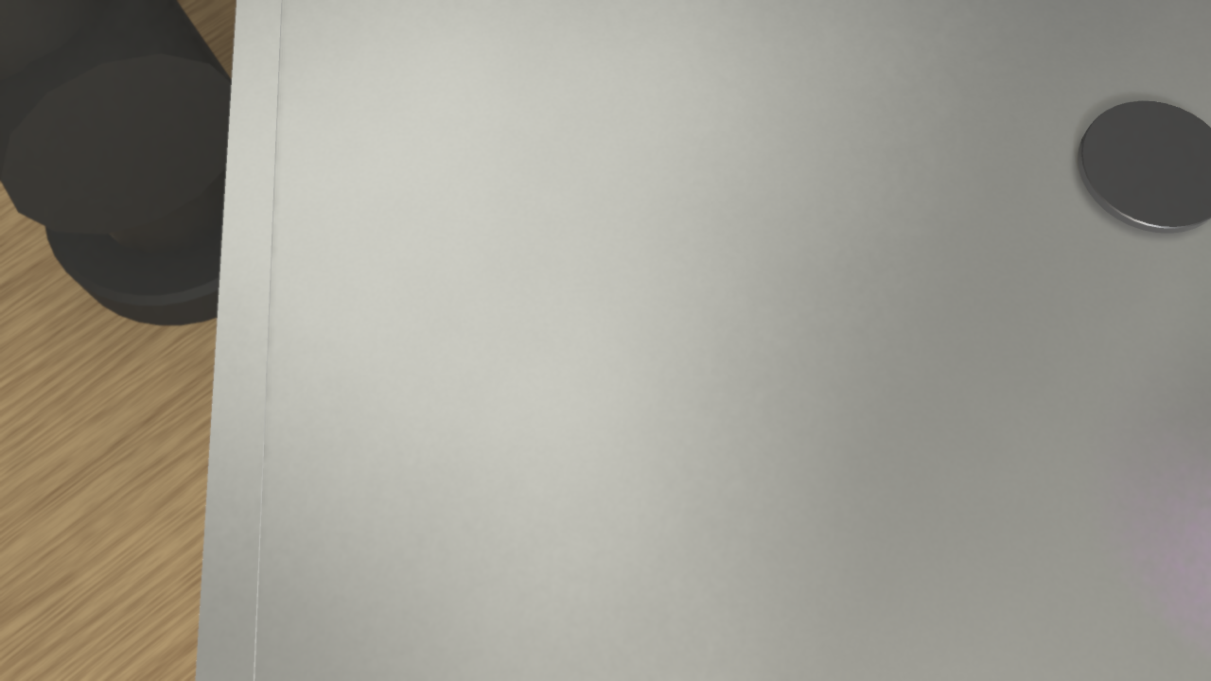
(1) Out of the point at (190, 175) and the point at (851, 10), which one is the farther away?
Solution: point at (190, 175)
(2) Pick the nearer of the point at (628, 554) and the point at (138, 231).
Solution: point at (628, 554)
(3) Need the farther of the point at (122, 243) and the point at (1049, 113) from the camera.
Solution: point at (122, 243)
(4) What distance is there between the point at (1049, 113) and the coin seen at (1149, 165)? Answer in centimeters.
Solution: 1.9
